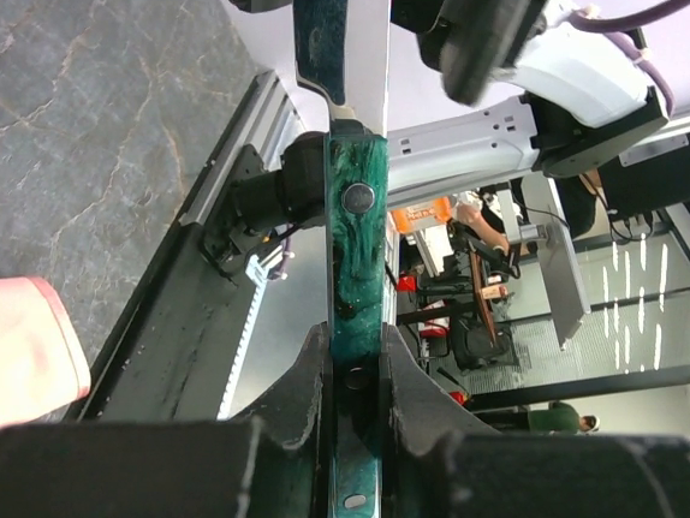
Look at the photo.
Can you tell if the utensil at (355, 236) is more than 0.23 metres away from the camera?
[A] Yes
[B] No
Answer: B
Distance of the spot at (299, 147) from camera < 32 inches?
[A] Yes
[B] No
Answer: A
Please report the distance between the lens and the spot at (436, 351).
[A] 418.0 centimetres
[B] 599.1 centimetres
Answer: A
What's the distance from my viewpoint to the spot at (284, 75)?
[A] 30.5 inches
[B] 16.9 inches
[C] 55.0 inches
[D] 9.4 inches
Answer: A
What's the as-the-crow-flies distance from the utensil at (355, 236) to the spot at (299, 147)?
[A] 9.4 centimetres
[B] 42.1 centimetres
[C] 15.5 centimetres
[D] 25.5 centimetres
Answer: B
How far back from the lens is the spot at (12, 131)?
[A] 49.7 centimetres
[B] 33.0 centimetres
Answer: B
